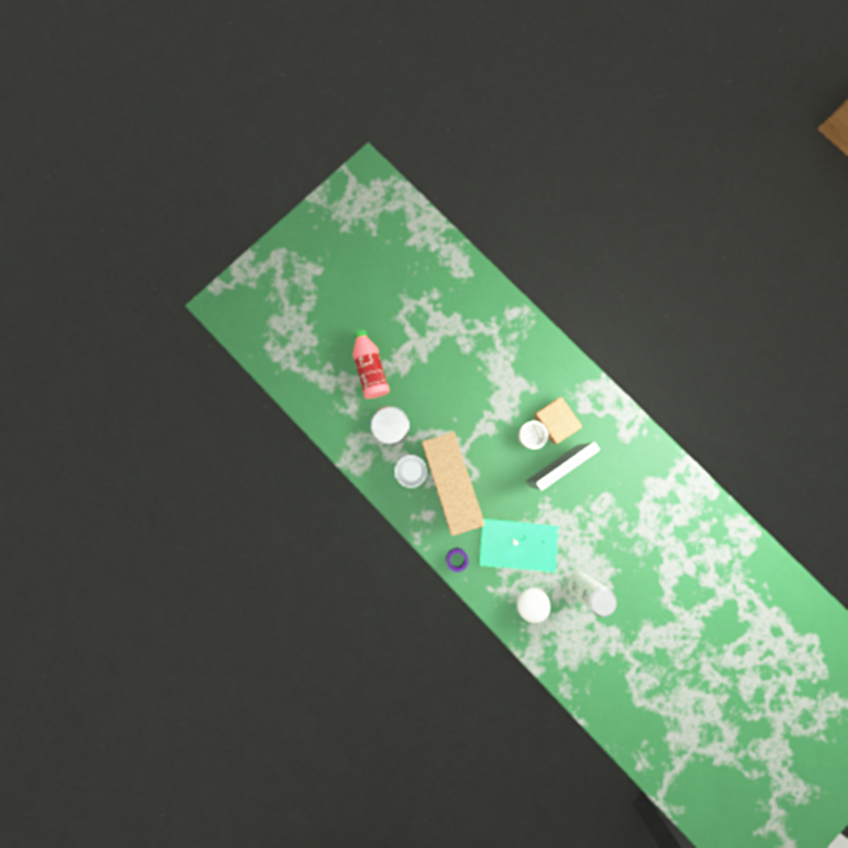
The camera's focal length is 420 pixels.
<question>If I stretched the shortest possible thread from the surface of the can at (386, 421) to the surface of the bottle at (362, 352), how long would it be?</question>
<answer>3 cm</answer>
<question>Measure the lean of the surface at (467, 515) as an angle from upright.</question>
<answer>90 deg</answer>
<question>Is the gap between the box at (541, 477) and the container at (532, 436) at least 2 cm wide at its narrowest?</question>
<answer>Yes</answer>
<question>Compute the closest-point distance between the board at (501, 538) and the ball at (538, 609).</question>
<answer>4 cm</answer>
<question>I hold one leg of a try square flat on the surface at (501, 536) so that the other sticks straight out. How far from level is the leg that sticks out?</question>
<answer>90 deg</answer>
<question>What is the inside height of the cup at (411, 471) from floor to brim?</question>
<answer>5 cm</answer>
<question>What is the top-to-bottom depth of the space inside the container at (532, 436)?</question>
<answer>3 cm</answer>
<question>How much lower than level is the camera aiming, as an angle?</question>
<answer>85 deg</answer>
